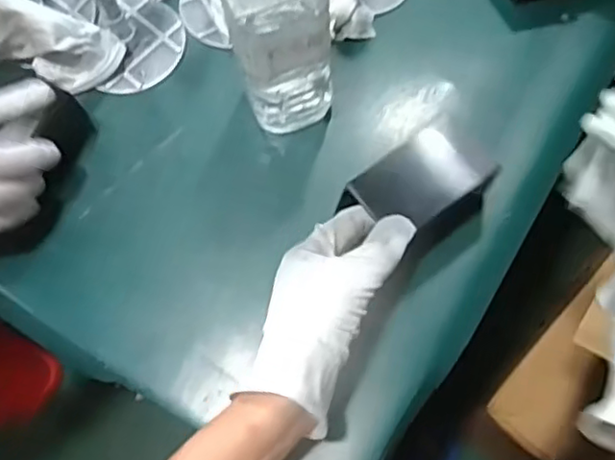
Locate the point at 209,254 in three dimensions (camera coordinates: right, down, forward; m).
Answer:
(-0.074, 0.017, 0.479)

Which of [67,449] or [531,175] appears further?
[67,449]

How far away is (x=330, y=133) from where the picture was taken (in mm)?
496

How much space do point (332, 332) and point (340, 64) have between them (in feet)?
0.820

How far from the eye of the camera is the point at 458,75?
1.700 feet

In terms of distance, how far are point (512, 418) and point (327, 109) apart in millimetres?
487

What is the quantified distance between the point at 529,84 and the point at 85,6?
1.261 ft

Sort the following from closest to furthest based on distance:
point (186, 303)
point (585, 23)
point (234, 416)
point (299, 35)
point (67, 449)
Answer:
point (234, 416) → point (299, 35) → point (186, 303) → point (585, 23) → point (67, 449)

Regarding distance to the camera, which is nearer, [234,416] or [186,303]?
[234,416]

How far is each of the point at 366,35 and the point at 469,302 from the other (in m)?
0.236

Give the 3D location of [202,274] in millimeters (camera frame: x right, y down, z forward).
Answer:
(-78, 32, 476)

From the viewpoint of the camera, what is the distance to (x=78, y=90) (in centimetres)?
51.2

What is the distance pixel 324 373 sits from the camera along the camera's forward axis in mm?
357

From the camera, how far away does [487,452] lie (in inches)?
39.04

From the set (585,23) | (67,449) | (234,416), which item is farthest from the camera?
(67,449)

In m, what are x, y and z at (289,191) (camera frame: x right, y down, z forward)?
(-0.013, -0.030, 0.485)

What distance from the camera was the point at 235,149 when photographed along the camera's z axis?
0.497 m

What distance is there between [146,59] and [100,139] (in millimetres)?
79

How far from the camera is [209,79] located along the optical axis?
20.44 inches

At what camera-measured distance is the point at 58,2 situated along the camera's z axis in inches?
21.28

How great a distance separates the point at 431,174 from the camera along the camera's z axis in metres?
0.420

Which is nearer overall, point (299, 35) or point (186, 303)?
point (299, 35)

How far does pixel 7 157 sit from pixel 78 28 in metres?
0.133
